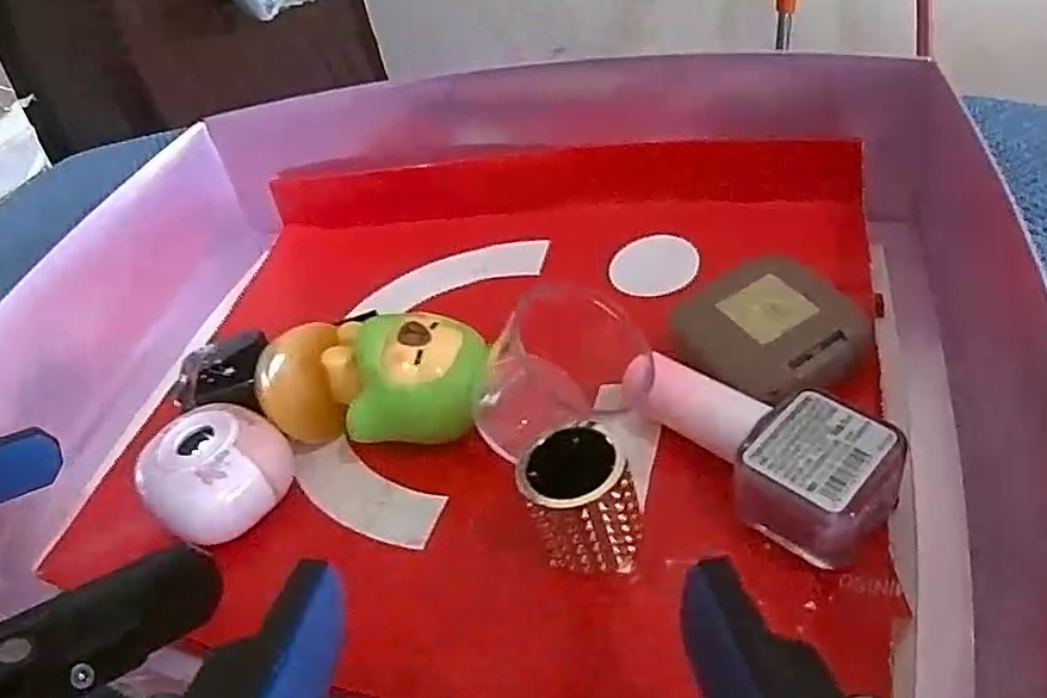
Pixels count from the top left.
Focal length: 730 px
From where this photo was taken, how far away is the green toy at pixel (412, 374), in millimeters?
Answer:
It's roughly 201 mm from the lens.
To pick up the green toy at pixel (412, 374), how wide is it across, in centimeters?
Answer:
roughly 4.7 cm
